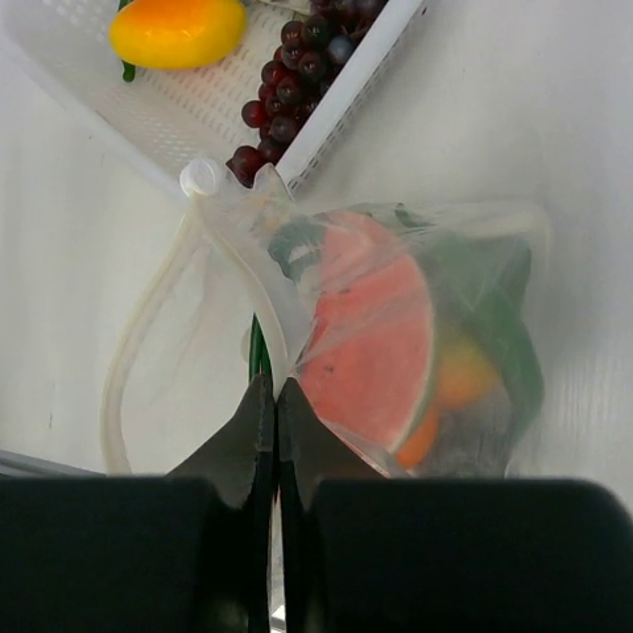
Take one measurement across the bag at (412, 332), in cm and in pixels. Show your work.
Physical size ≈ 27.2 cm
Edges: (198, 303), (534, 350)
Apparent size = √((534 - 198)² + (350 - 303)²) = 339 px
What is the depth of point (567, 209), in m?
0.335
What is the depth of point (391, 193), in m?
0.389
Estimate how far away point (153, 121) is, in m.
0.442
